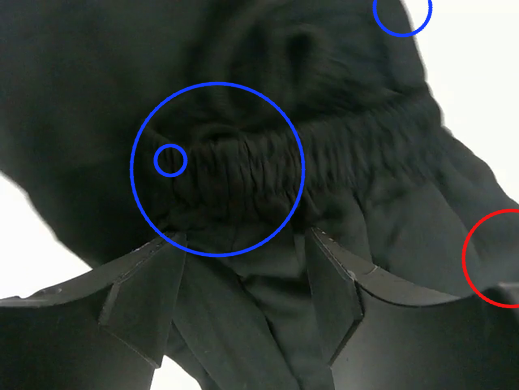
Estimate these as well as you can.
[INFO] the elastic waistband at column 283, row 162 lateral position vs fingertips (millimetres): right by 16
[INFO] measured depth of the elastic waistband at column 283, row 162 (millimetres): 143
